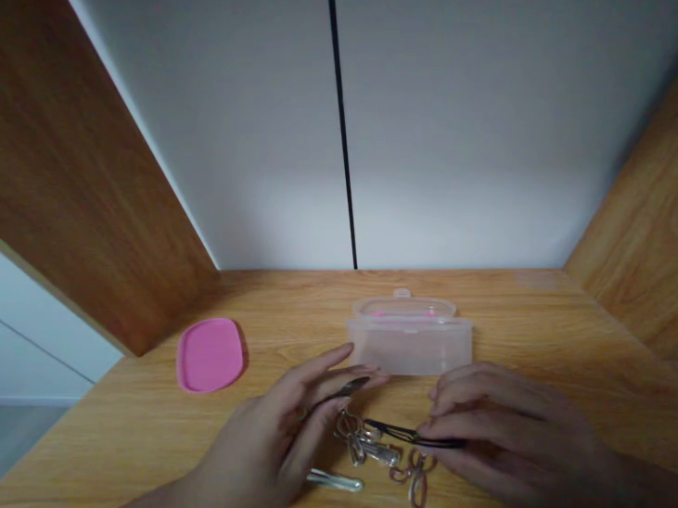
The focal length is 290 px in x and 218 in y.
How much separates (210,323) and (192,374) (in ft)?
0.265

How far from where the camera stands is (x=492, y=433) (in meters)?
0.153

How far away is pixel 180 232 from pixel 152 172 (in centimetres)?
10.2

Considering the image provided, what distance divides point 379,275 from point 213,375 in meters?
0.272

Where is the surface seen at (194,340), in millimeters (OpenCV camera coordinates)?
(-167, 134, 355)

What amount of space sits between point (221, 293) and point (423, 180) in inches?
14.42

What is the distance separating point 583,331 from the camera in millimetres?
315

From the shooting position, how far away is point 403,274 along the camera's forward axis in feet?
1.481

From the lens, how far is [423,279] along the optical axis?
1.424 ft

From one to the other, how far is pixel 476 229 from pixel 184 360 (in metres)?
0.435

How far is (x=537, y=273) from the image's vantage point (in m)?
0.421

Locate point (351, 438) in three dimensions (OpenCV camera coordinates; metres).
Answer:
(0.011, 0.199, 0.233)

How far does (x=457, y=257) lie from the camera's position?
1.468 ft

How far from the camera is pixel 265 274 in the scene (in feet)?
1.611

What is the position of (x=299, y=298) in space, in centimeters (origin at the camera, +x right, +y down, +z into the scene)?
(-5.5, 8.5, 42.2)

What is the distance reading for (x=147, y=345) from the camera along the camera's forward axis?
1.183 feet

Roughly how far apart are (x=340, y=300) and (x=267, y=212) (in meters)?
0.206

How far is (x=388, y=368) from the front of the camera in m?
0.297
